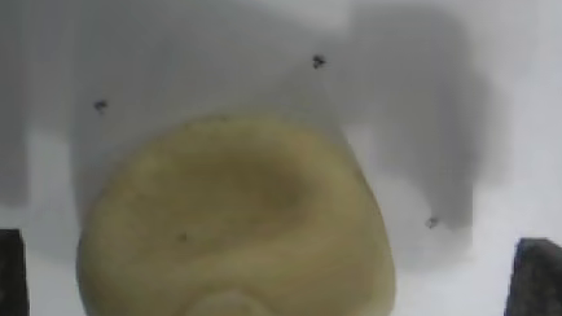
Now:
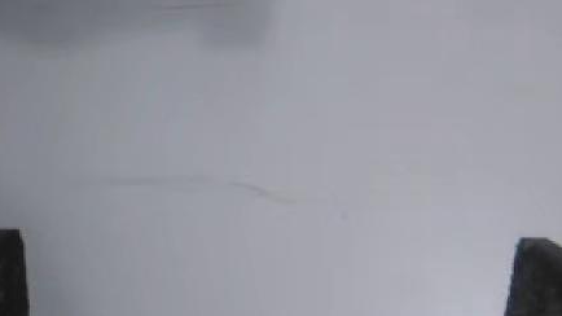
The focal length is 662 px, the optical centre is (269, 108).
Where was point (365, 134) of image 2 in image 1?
out of view
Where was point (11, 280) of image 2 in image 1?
on the gripper
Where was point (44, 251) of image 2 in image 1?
out of view
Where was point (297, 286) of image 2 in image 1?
out of view
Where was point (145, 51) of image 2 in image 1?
out of view
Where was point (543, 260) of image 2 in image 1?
on the gripper
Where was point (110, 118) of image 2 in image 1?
out of view
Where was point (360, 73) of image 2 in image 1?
out of view
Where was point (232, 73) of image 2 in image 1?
out of view
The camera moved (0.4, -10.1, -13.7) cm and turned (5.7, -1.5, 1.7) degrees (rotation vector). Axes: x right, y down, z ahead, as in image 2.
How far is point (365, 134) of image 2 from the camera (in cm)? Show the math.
Same point in image 1: out of view, so can't triangulate
Estimated depth: about 26.8 cm
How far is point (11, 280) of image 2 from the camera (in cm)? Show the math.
Same point in image 1: it moves with the camera, so can't triangulate
Estimated depth: about 11.3 cm
